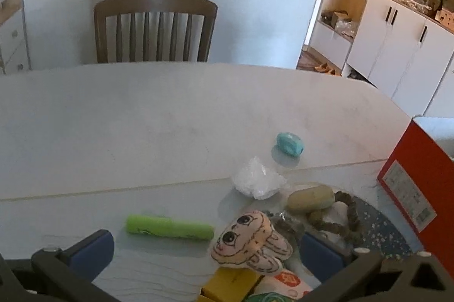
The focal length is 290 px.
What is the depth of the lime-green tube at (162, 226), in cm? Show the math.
Real size ≈ 8.0 cm
Endpoints: (126, 223), (213, 232)
Size in pixels = √((213 - 126)² + (232 - 223)²) = 87 px
Distance = focal length · real size / size in pixels = 290 · 8.0 / 87 = 26.7 cm
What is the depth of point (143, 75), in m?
0.471
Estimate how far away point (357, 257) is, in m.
0.095
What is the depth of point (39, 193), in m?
0.270
